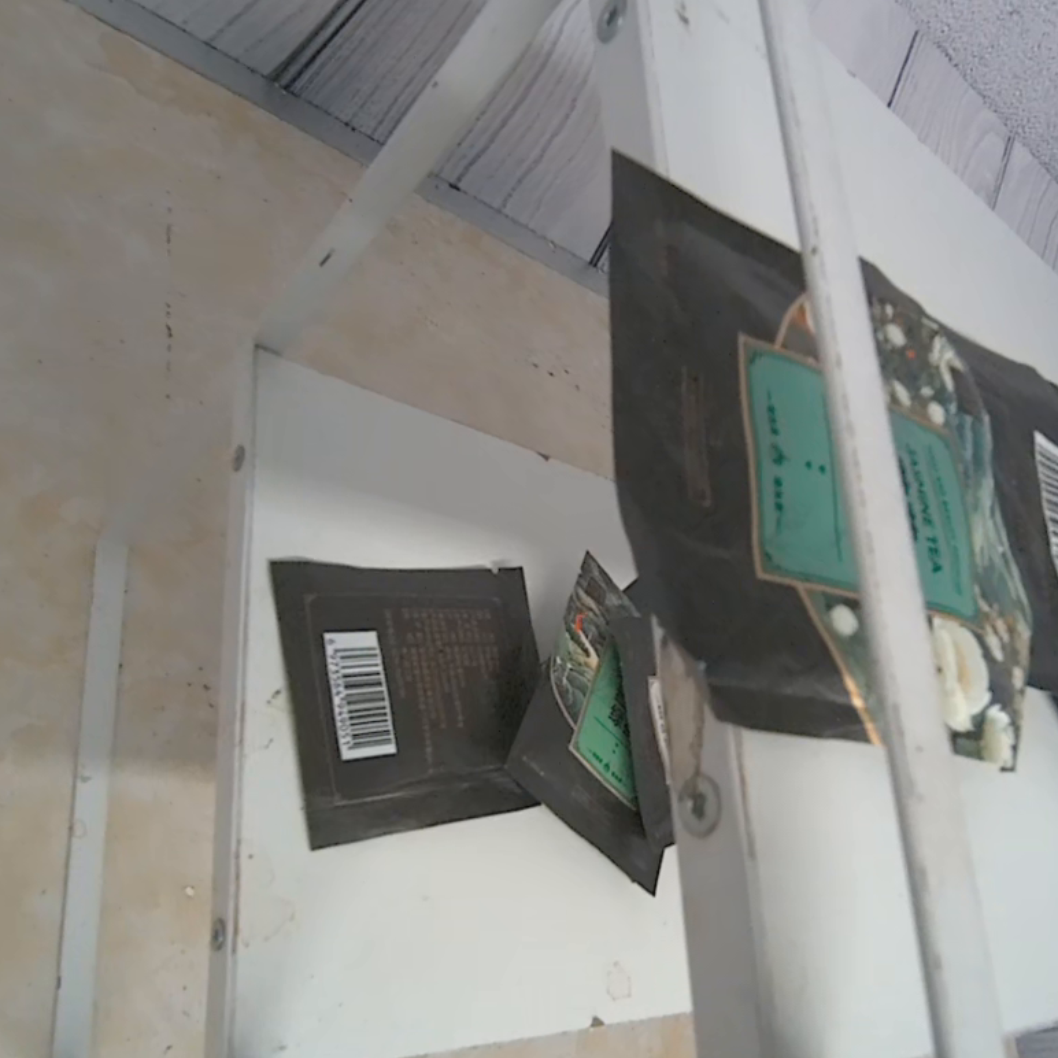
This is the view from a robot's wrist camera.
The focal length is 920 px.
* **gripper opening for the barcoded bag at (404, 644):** 8.2 cm
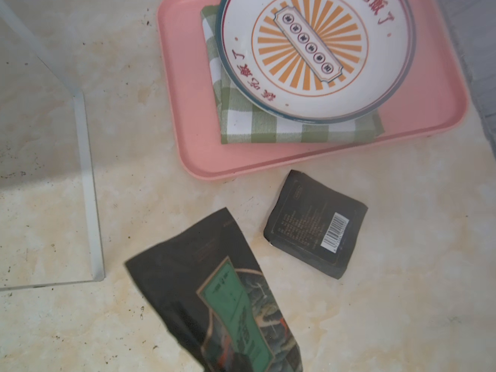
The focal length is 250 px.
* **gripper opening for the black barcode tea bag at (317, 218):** 8.4 cm
